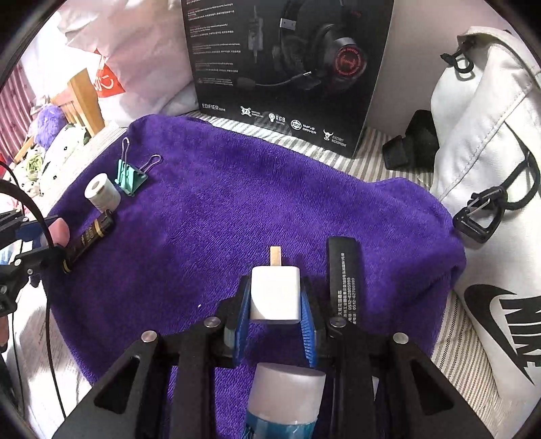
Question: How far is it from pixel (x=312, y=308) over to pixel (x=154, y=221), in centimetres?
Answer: Straight line: 14.0 cm.

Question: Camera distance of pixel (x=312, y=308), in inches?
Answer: Its depth is about 3.5 in.

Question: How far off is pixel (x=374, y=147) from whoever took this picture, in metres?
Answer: I'd say 0.212 m.

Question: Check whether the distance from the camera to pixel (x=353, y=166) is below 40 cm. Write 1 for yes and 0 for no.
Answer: 1

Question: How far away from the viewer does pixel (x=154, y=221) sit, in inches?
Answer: Somewhere near 6.0 in.

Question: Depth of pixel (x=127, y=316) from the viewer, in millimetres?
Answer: Somewhere near 112 mm.

